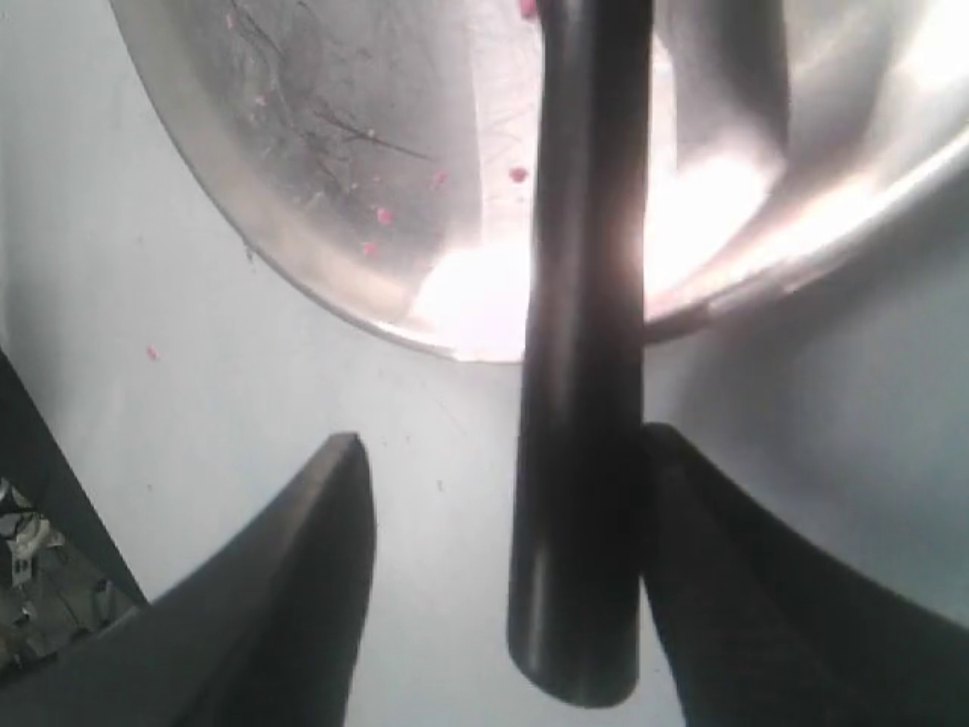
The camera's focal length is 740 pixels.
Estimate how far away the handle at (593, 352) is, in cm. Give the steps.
Actual span ~ 1.6 cm
Endpoints: (525, 350), (642, 355)
Span in pixels = sqrt((642 - 525)**2 + (355 - 350)**2) = 117 px
Distance from the camera = focal length * actual span / span in pixels = 740 * 1.6 / 117 = 10.1 cm
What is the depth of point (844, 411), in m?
0.12
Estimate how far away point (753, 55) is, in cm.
11.8
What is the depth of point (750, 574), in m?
0.08
